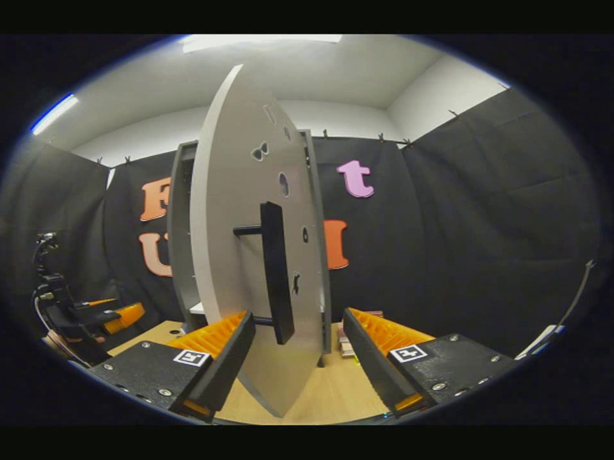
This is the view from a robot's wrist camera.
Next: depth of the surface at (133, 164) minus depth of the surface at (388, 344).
approximately 0.828 m
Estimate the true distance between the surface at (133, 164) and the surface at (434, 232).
approximately 1.918 m
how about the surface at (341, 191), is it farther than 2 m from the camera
no
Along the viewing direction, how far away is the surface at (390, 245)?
approximately 1.053 m
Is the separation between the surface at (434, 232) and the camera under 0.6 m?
no
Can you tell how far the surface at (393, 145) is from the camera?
approximately 1.121 m
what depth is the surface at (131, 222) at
approximately 0.883 m
